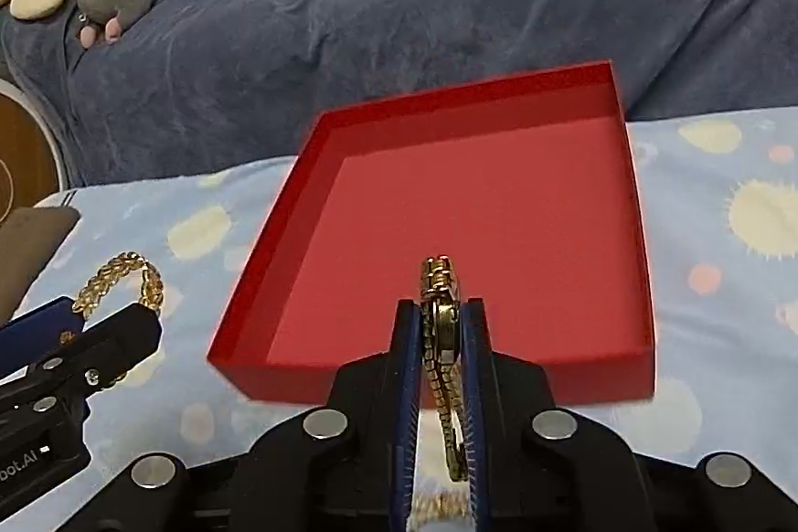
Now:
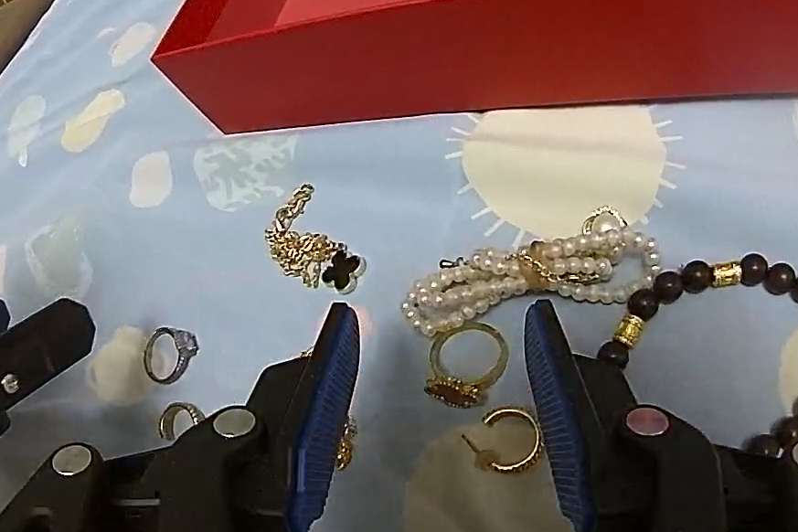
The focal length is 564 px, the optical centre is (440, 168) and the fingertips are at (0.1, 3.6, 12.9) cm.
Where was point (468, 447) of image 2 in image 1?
out of view
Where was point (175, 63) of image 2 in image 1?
[218, 365]
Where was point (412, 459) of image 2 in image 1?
out of view
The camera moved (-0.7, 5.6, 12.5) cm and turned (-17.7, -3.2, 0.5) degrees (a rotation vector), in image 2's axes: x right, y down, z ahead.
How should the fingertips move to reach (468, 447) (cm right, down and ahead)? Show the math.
In image 1: out of view, so can't triangulate
Depth ≈ 12.9 cm
Right of the camera ≈ 0.7 cm
Down from the camera ≈ 7.0 cm
From the fingertips = (right, down, depth) - fingertips = (0.7, 7.0, 12.9) - (0.1, 3.6, 12.9) = (0.6, 3.4, 0.0) cm
Would closing now pinch that exact spot? no
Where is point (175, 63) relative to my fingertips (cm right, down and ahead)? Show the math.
In image 1: (218, 365)
Lens distortion: too large to triangulate
Depth ≈ 18.7 cm
Right of the camera ≈ -9.6 cm
Down from the camera ≈ -3.8 cm
From the fingertips = (right, down, depth) - fingertips = (-9.6, -3.8, 18.7) - (0.1, 3.6, 12.9) = (-9.7, -7.4, 5.8) cm
Would closing now pinch that exact spot? no
